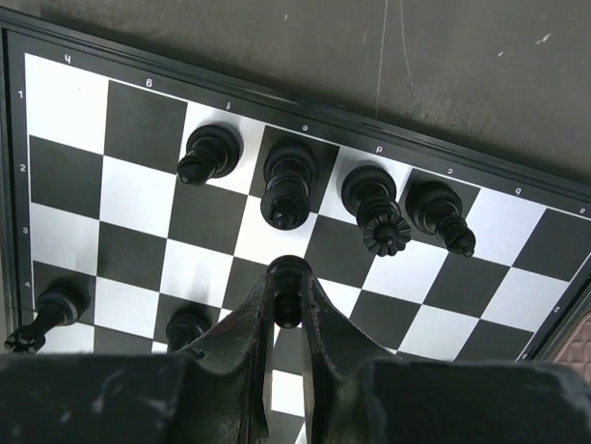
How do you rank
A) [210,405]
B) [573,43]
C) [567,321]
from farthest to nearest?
[567,321], [573,43], [210,405]

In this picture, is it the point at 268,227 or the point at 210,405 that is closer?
the point at 210,405

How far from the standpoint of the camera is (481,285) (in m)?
0.201

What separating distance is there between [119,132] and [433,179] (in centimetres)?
14.8

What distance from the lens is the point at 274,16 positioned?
0.172 m

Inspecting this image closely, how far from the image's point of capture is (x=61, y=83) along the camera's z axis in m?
0.167

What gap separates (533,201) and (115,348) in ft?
0.815

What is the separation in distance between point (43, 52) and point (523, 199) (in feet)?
0.748

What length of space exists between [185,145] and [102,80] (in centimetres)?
4.4

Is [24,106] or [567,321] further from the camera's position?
[567,321]

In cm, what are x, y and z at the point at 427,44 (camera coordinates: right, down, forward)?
(6.1, -8.2, 17.4)

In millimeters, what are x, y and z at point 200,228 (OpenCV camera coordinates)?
(-49, 3, 193)

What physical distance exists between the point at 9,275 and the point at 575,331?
343 mm

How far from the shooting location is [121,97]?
6.64 inches

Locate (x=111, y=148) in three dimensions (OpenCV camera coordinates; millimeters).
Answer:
(-87, -35, 178)

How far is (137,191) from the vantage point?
0.187 meters

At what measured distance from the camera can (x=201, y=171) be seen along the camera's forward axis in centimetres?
13.9

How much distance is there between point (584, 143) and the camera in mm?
189

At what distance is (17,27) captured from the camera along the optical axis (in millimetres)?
158

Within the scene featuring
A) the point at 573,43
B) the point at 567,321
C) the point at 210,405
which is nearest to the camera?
the point at 210,405

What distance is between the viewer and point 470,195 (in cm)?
18.1

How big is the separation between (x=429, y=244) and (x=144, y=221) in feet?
0.480
